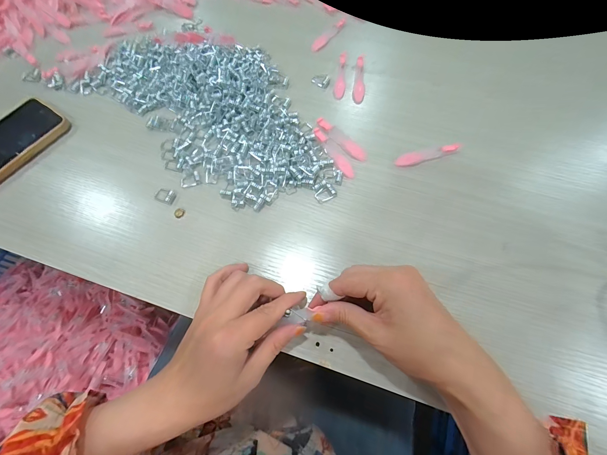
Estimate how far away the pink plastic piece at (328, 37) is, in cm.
43.2
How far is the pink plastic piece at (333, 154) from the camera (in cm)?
34.3
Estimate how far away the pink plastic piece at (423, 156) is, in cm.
34.2
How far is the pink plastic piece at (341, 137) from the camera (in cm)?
35.1
